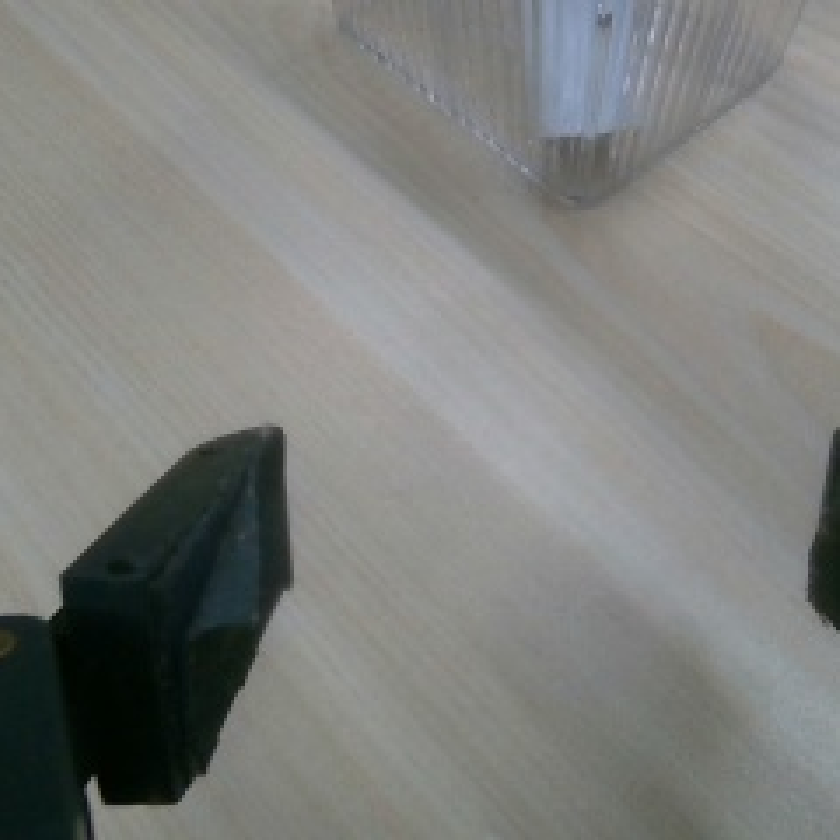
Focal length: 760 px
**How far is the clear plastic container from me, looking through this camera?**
Approximately 6.0 inches.

